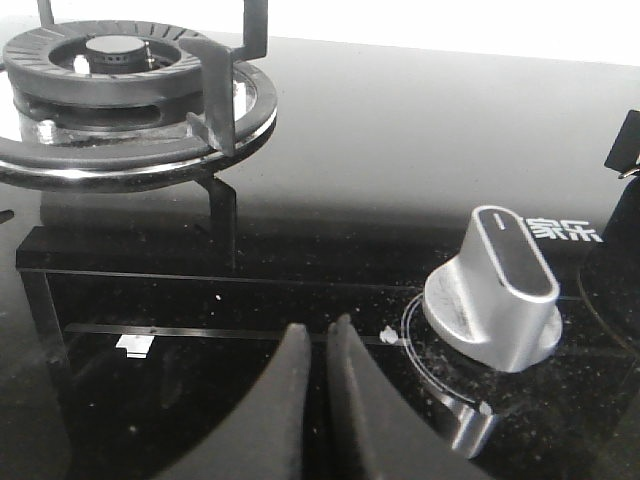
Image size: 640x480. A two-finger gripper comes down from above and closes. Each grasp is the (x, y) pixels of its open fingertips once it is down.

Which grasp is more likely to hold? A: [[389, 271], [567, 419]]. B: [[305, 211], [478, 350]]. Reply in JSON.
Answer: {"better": "A", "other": "finger_hits_object"}

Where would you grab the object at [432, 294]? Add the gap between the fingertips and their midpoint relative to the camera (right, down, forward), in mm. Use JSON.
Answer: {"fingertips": [[389, 285], [590, 368]], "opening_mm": 65, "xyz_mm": [52, 34, 159]}

